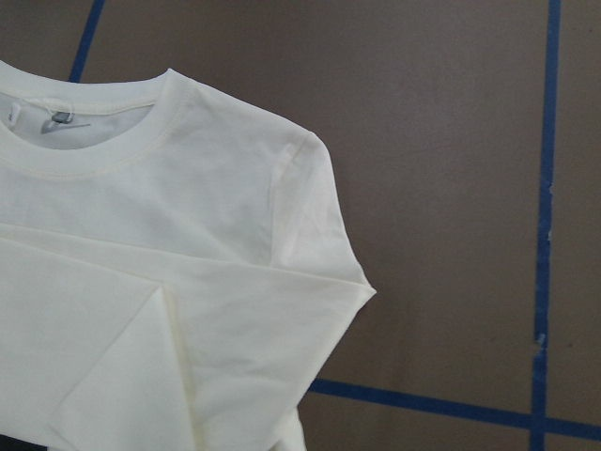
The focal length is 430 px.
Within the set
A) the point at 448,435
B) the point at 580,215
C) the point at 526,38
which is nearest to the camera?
the point at 448,435

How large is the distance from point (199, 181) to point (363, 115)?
0.473ft

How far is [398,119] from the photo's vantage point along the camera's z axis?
1.163 feet

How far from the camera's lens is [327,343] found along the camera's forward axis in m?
0.29

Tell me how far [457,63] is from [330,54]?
0.11 metres

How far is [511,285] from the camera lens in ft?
1.05

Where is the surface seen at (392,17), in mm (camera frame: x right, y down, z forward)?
(79, -180, 378)

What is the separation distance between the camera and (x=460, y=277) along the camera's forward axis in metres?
0.32

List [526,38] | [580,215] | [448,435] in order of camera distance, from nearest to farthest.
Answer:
[448,435], [580,215], [526,38]

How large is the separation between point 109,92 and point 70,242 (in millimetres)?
131

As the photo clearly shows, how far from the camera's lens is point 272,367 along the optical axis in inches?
11.97

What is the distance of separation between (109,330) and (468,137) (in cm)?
31.3

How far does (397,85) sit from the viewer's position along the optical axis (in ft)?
1.19

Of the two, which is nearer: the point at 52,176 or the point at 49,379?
the point at 49,379

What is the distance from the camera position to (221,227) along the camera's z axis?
1.103 ft

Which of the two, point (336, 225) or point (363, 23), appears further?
point (363, 23)

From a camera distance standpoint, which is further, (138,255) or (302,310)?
(138,255)

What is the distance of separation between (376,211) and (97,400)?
0.24 metres

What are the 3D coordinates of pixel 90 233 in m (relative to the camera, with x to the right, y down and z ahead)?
(-0.164, 0.007, 0.338)

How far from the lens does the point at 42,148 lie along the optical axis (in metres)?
0.36

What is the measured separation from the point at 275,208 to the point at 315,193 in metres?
0.03

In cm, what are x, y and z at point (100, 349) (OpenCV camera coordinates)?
(-14.6, 9.1, 31.4)

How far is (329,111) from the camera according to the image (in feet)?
1.18
